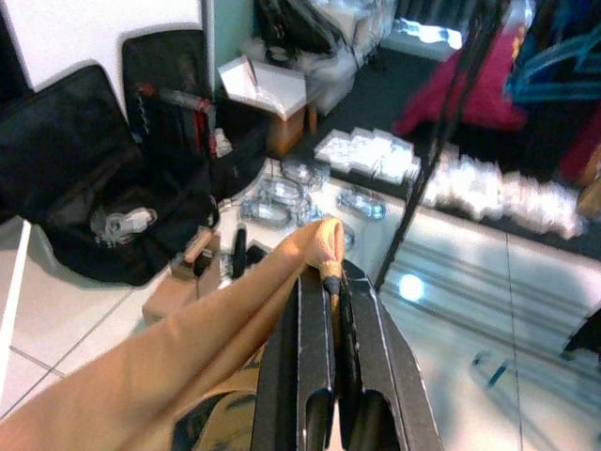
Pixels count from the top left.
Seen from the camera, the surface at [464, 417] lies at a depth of 93 cm.
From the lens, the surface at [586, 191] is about 66 cm away.
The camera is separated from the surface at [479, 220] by 144 cm.
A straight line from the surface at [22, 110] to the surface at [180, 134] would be 41 cm long.
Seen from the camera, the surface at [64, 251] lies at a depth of 100 cm.
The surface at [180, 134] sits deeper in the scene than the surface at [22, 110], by 30 cm.
